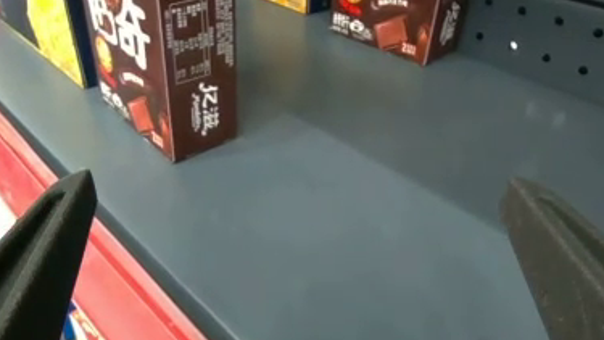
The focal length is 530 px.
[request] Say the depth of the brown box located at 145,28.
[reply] 24.6 centimeters.
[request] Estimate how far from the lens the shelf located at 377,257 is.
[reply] 23.9 centimeters.
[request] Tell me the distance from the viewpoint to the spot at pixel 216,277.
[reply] 22.4 centimeters.
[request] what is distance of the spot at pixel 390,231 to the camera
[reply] 25.3 centimeters.
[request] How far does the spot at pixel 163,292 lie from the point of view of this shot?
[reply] 21.6 centimeters.
